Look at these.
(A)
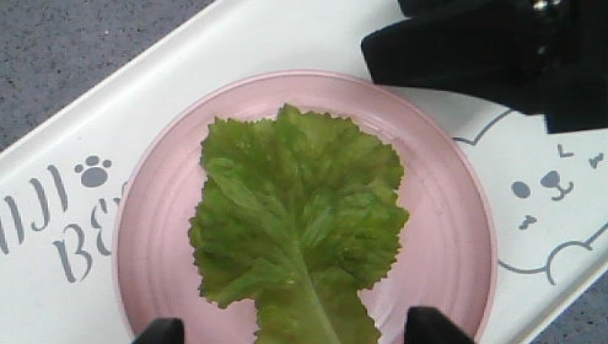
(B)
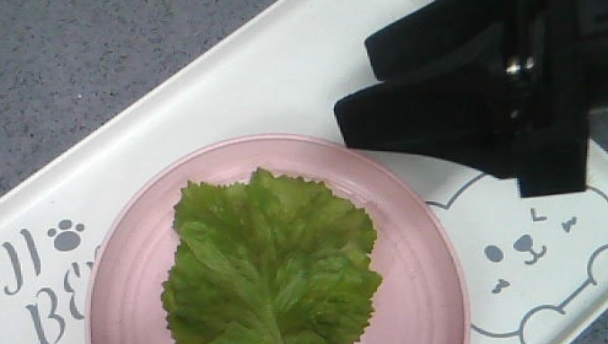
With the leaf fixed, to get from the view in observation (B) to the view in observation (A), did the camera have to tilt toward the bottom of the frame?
Yes
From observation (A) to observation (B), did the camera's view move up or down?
Up
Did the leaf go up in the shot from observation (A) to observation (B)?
No
